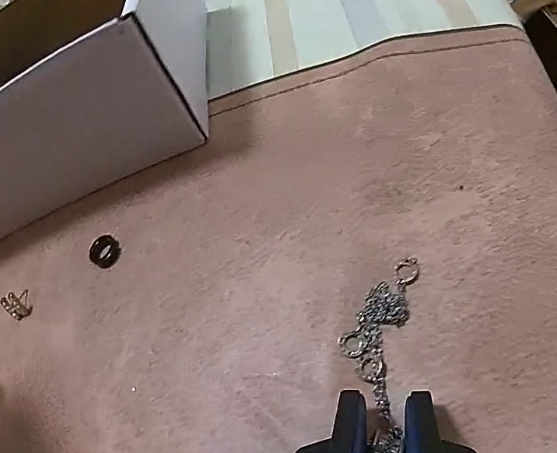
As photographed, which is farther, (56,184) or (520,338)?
(56,184)

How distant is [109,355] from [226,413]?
2.12 inches

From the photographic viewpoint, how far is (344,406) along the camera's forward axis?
0.111 meters

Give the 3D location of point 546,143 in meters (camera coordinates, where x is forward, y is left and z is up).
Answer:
(0.153, -0.095, 0.033)

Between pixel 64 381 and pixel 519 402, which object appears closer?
pixel 519 402

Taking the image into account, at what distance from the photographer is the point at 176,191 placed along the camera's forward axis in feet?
0.634

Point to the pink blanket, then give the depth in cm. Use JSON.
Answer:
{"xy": [232, 261], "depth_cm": 16.7}

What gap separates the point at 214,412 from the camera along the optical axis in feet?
0.461

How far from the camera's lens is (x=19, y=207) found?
20.9 cm

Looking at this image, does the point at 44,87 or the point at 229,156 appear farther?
the point at 229,156

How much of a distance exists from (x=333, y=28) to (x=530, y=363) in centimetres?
17.7

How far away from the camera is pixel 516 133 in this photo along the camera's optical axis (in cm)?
15.9

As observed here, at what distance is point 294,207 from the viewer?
170 millimetres

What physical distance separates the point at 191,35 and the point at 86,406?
16.7 cm

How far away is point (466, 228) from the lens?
145 mm

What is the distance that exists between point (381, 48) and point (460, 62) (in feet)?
0.119

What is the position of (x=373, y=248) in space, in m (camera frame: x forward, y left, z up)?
(0.152, -0.031, -0.007)

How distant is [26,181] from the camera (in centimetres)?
19.7
